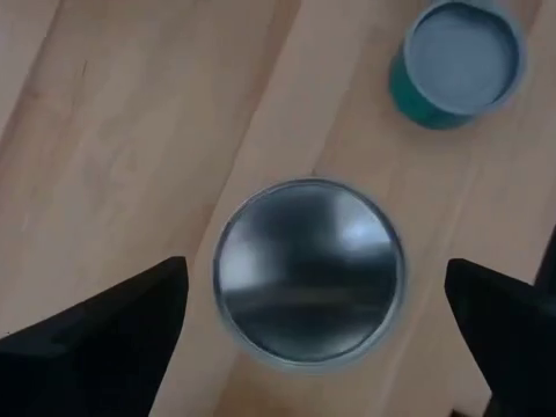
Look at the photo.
**Question:** What's the range from the camera to the silvery can @ (308, 272)?
[A] 0.262 m
[B] 0.128 m
[C] 0.062 m
[D] 0.535 m
**Answer:** B

**Question:** Tell me if the teal can @ (459, 64) is beyond 0.3 m from the camera.
[A] No
[B] Yes
**Answer:** A

**Question:** Which is closest to the camera between pixel (322, 238) and pixel (319, 87)?
[A] pixel (322, 238)
[B] pixel (319, 87)
**Answer:** A

**Question:** is pixel (9, 74) closer than 0.5 m to the camera
[A] Yes
[B] No
**Answer:** A

**Question:** closest to cam between pixel (422, 345) and pixel (174, 295)?
[A] pixel (174, 295)
[B] pixel (422, 345)
**Answer:** A

**Question:** the depth at pixel (250, 256)?
[A] 0.273 m
[B] 0.061 m
[C] 0.129 m
**Answer:** C

**Question:** Distance of the silvery can @ (308, 272) relative to pixel (361, 287)?
[A] 0.041 m
[B] 0.019 m
**Answer:** B

**Question:** Please tell me the depth of pixel (361, 287) as seen from the camera.
[A] 0.127 m
[B] 0.015 m
[C] 0.031 m
[D] 0.063 m
**Answer:** A

